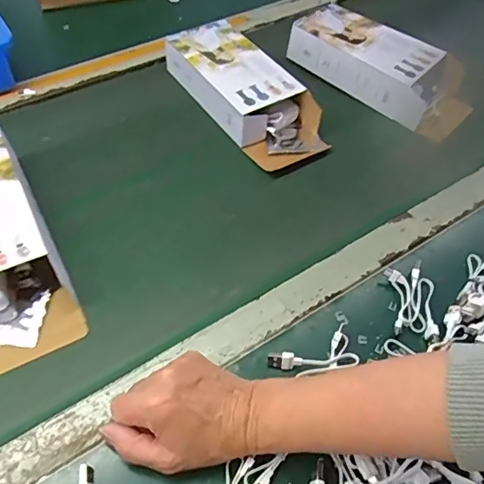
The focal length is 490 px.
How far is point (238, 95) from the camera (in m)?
0.604
